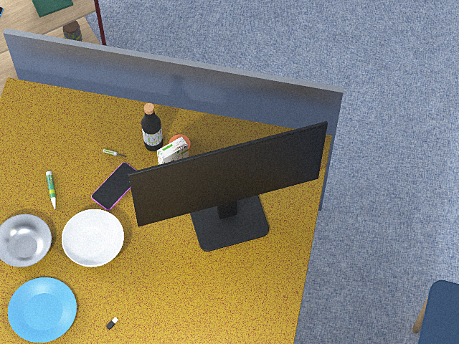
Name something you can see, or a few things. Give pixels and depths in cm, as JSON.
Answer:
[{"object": "phone", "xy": [113, 187], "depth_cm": 338.2}, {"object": "plate", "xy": [41, 309], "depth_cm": 320.7}]

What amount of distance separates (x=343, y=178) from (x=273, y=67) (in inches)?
22.64

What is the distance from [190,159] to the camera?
2.898 meters

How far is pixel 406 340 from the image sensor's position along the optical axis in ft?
12.980

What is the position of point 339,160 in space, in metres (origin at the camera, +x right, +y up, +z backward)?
(0.436, 0.047, -4.284)

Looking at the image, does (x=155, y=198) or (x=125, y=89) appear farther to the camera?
(x=125, y=89)

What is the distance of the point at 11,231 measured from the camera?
3304 mm

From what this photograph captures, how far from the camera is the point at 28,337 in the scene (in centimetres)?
315.3

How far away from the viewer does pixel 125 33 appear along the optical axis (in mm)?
4549

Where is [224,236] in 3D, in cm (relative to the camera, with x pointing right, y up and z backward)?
(-1.6, -19.6, -330.7)

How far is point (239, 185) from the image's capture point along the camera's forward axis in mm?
3130

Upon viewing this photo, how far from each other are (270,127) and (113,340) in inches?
33.55

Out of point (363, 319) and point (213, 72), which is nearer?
point (213, 72)

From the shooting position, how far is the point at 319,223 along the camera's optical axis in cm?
416.3

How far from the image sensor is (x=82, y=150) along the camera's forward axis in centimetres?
344.8

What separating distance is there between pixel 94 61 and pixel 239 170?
0.756 meters

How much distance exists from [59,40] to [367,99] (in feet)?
4.785

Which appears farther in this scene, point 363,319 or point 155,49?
point 155,49
